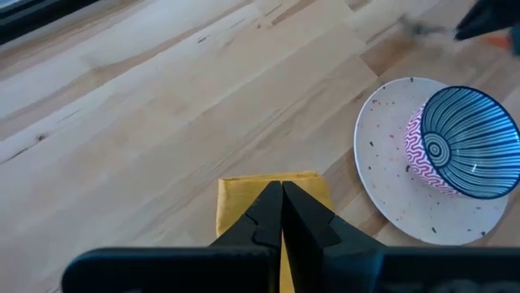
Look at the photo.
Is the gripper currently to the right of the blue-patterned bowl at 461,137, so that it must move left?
nope
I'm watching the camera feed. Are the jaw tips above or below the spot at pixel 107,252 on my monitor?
above
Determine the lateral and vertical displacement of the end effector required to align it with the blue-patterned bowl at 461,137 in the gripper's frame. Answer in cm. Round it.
23 right, 4 down
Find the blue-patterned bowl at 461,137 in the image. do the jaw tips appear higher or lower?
lower
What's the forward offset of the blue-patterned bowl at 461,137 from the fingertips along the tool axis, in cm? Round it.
20
